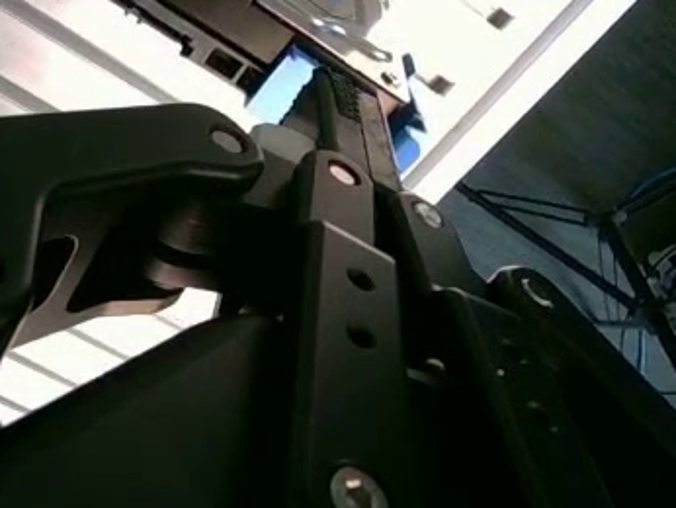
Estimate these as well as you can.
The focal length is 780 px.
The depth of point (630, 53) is 1.197 m.
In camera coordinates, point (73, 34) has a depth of 0.329 m.
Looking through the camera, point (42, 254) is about 0.093 m away.
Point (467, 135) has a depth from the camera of 0.369 m.
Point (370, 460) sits 0.071 m from the camera.
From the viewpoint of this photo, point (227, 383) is 0.081 m away.
